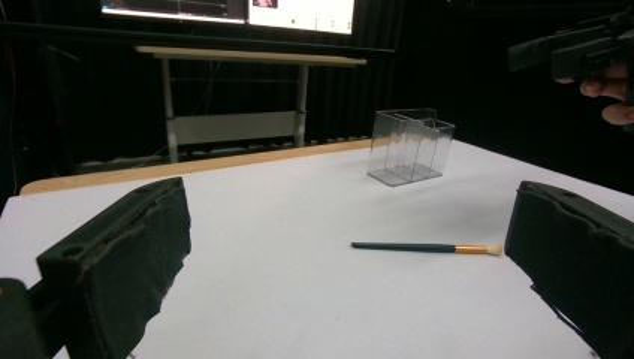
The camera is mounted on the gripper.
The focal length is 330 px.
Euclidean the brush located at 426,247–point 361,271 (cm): 8.5
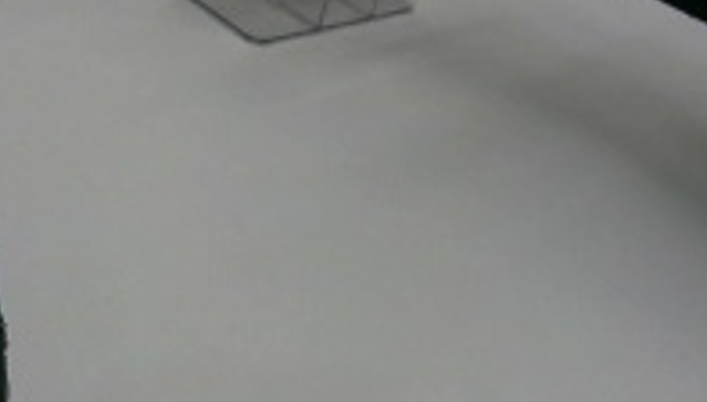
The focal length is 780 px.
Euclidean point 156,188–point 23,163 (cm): 4.4
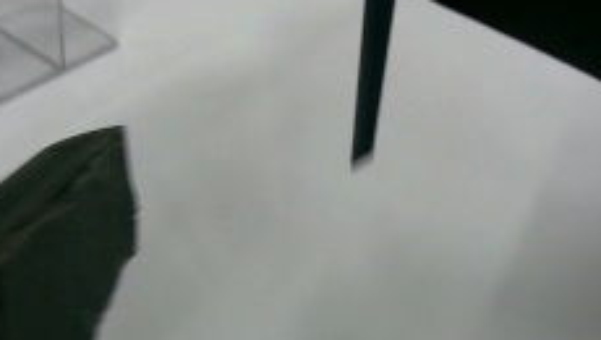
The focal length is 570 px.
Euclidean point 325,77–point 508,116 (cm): 12.6
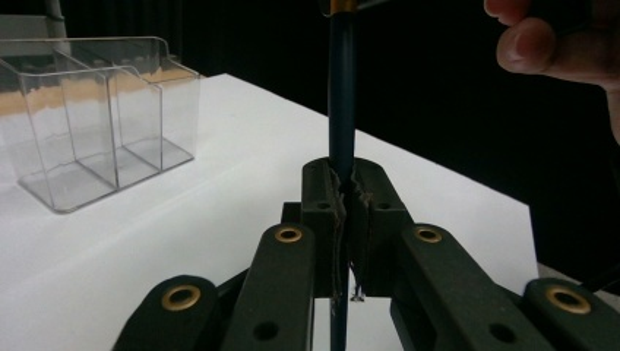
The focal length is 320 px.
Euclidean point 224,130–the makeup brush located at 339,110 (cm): 32.5
